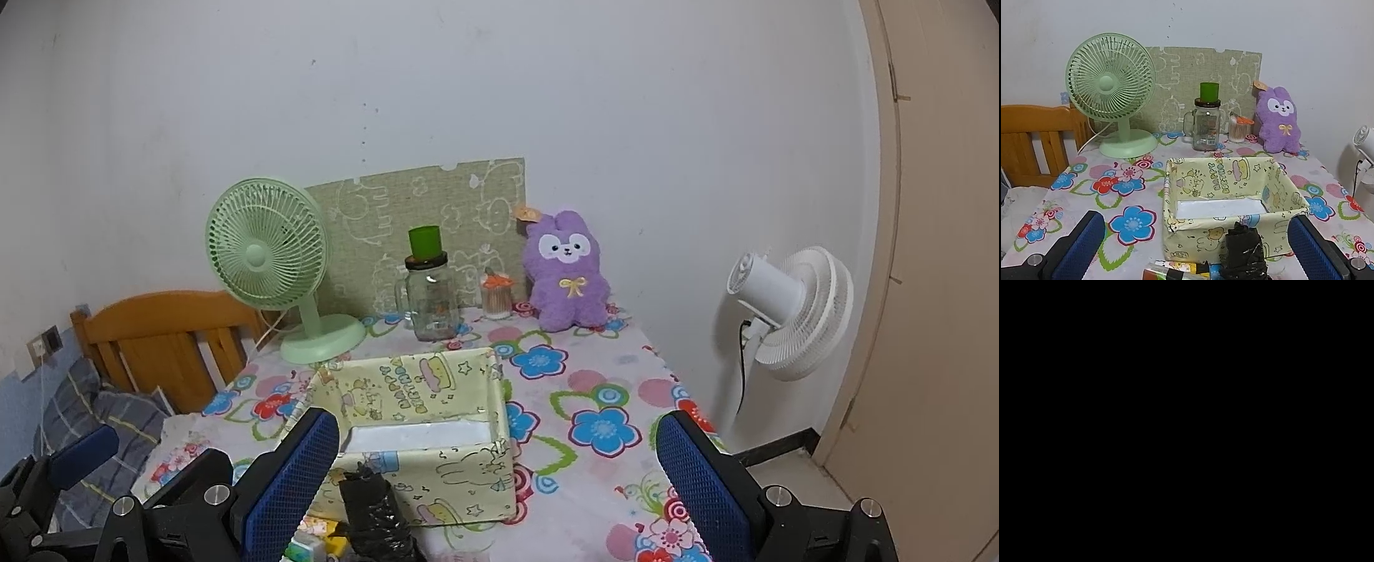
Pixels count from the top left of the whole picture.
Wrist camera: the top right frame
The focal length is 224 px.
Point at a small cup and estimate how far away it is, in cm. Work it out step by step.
Pixel: (1238, 129)
Endpoints: (1228, 126), (1249, 133)
Apparent span = sqrt((1249 - 1228)^2 + (133 - 126)^2) = 22 px
Physical span: about 7.2 cm
Distance from the camera = focal length * physical span / apparent span = 224 * 7.2 / 22 = 73.3 cm
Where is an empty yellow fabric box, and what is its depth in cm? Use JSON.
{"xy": [1193, 240], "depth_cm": 26.0}
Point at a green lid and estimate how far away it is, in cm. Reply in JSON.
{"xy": [1209, 92], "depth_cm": 57.9}
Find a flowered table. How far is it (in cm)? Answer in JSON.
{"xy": [1106, 277], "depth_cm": 26.4}
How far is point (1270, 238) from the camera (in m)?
0.281
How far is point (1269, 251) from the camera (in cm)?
29.4
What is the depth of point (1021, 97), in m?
0.649
